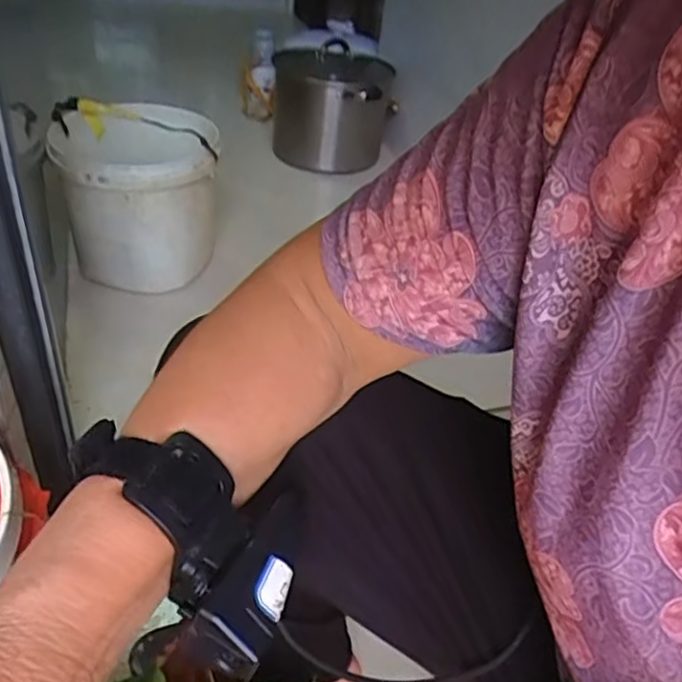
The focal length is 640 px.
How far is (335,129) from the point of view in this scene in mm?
1553

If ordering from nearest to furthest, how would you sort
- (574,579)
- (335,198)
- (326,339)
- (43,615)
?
(43,615), (574,579), (326,339), (335,198)

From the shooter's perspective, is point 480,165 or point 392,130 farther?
point 392,130

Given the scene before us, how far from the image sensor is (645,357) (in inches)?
8.21

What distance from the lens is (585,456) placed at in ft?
0.76

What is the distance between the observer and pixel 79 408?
863mm

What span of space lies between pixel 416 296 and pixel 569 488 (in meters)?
0.10

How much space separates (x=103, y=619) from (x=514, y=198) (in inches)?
7.86

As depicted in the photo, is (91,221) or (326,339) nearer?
(326,339)

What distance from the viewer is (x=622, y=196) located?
7.97 inches

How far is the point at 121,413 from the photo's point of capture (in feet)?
2.85

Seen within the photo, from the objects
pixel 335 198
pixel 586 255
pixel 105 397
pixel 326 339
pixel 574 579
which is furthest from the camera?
pixel 335 198

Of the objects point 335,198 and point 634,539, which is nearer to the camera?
point 634,539

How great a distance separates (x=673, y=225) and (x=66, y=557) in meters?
0.22

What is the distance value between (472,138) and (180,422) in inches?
6.20

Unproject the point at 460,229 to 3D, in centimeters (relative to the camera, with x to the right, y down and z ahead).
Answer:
(4.5, -4.2, 24.2)

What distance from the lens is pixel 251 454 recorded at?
26.8cm

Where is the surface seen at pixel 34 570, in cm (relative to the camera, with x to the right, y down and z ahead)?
(-9.8, 7.3, 20.5)

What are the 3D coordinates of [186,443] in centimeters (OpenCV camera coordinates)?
(-6.1, 4.0, 25.3)

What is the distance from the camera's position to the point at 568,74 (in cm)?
20.4

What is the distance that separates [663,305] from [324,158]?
4.855ft

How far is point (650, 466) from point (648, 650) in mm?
69

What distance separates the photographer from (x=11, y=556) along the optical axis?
0.45 metres
